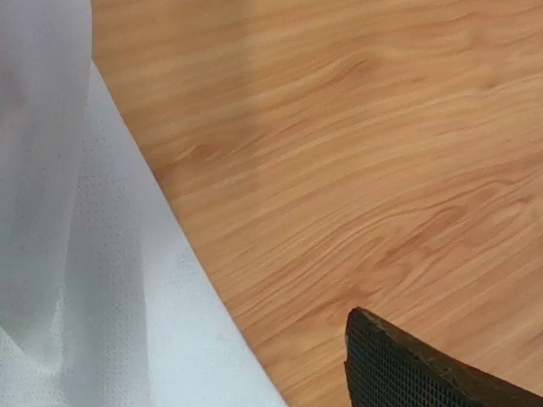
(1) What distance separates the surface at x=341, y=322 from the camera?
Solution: approx. 25.1 centimeters
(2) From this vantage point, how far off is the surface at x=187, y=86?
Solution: approx. 16.4 centimeters
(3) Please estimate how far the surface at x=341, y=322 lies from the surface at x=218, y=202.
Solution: approx. 9.1 centimeters
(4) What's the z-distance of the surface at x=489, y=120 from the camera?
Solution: approx. 27.2 centimeters
